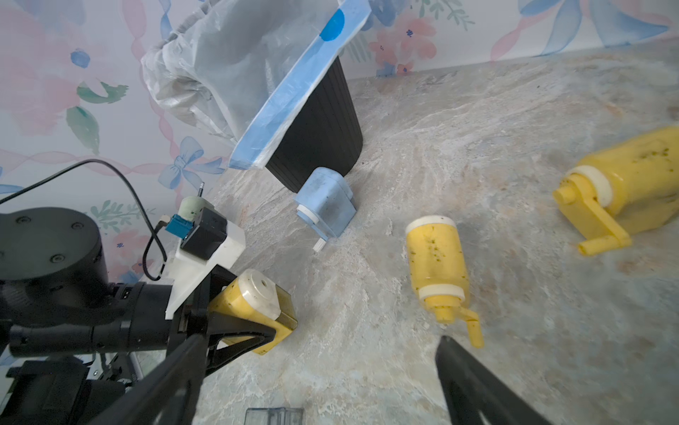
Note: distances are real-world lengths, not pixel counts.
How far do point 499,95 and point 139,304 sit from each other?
1.713 ft

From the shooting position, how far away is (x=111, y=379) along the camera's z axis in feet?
1.328

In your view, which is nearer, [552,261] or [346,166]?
[552,261]

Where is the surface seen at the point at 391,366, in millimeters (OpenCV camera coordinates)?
(70, 150, 248)

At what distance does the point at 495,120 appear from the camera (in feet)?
1.130

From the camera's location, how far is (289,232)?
1.380 feet

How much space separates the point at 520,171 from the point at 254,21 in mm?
337

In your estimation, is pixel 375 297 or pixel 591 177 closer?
pixel 591 177

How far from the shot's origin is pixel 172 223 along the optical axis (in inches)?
7.78

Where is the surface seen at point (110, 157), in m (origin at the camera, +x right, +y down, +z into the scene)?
(-0.484, -0.117, 0.536)

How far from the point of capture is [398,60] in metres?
0.521

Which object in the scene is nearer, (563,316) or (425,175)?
(563,316)

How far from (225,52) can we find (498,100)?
0.384 m

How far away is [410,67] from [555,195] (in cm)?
41.9

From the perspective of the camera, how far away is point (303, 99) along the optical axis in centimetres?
26.4

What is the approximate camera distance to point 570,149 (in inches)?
10.96

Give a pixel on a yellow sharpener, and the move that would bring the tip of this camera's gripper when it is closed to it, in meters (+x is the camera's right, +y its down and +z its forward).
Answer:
[263, 290], offset (-0.066, 0.027, 0.159)

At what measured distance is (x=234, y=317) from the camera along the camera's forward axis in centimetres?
23.8
